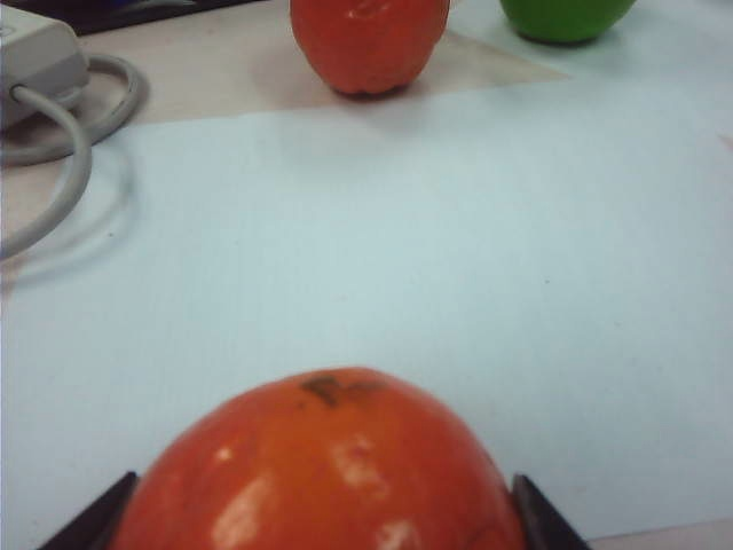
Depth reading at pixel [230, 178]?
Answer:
~23.2 centimetres
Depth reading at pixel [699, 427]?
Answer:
~15.3 centimetres
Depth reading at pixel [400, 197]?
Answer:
~21.9 centimetres
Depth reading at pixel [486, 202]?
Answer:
~21.6 centimetres
